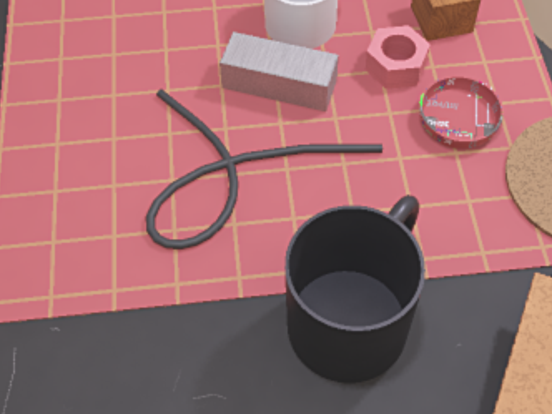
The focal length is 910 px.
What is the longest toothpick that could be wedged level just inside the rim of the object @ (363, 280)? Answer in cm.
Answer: 6.9
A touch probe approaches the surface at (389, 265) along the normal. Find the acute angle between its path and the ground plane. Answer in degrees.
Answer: 1
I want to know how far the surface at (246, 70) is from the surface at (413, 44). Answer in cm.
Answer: 11.9
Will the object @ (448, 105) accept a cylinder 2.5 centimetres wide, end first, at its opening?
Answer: Yes.
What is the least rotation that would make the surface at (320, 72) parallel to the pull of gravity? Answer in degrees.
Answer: 89
